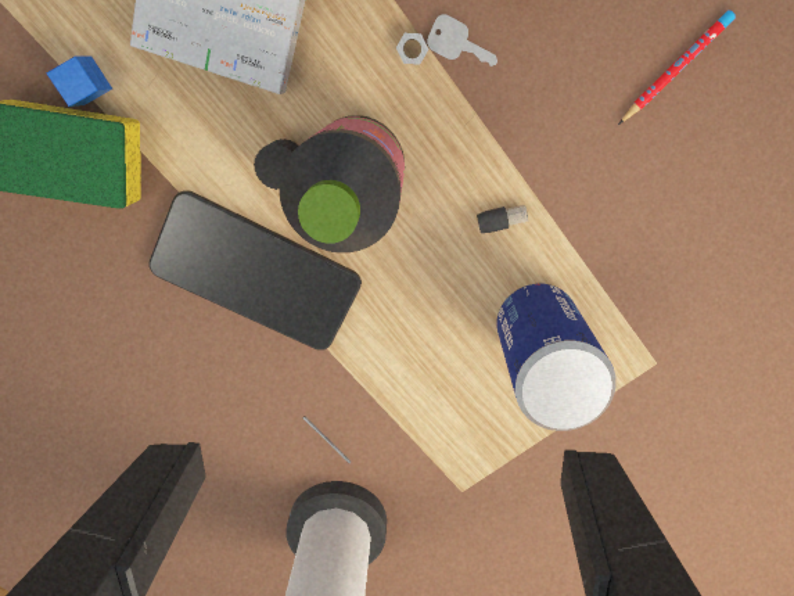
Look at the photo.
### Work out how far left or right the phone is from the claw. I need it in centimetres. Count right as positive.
-14.0

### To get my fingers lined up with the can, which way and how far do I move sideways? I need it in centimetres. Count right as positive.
7.7

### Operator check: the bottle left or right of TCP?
left

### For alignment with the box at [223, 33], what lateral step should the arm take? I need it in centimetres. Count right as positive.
-13.7

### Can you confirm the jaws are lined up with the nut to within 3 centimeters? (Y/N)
N

